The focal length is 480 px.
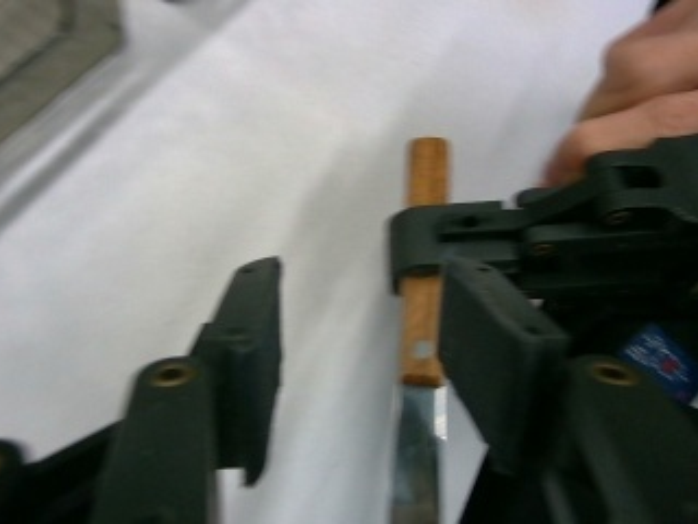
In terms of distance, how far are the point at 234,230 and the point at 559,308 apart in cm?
13.4

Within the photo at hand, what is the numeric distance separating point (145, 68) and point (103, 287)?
10.9 centimetres

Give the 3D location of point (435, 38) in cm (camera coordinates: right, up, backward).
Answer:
(5.2, 13.5, -28.8)

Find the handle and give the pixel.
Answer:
(426, 284)

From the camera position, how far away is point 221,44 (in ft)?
0.78

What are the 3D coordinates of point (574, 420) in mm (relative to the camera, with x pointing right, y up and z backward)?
(30, -21, -66)

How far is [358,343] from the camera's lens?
20.9 centimetres

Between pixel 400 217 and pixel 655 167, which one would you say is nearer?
pixel 655 167

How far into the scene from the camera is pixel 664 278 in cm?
15.3

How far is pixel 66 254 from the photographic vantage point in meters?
0.18

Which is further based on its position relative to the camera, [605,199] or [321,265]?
[321,265]

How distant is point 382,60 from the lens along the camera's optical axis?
27.0 cm

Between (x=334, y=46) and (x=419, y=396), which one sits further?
(x=334, y=46)

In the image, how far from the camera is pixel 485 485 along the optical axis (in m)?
0.20

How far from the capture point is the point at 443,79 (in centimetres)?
27.9

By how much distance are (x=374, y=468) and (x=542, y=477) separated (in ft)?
0.43

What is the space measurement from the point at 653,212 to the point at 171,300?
16.6 centimetres

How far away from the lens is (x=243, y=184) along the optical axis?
217 millimetres
